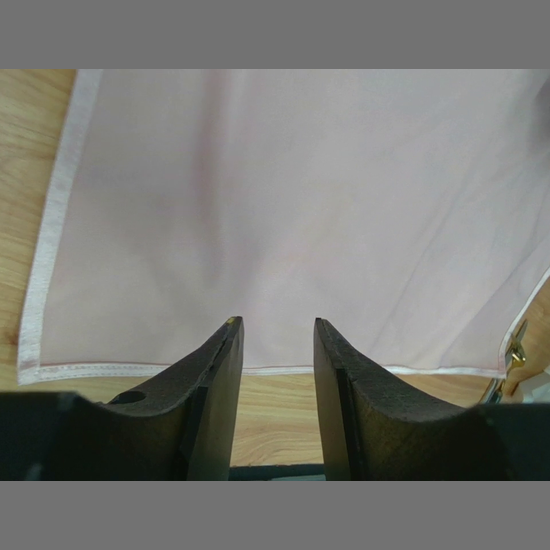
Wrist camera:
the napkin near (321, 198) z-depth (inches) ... 9
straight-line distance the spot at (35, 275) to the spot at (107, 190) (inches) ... 2
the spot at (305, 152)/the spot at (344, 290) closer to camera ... spot at (305, 152)
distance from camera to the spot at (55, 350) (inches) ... 7
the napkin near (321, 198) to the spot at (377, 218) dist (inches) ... 2
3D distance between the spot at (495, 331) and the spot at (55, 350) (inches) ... 17
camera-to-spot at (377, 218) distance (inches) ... 10
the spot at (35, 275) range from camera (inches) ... 7
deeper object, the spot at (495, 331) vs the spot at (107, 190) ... spot at (495, 331)
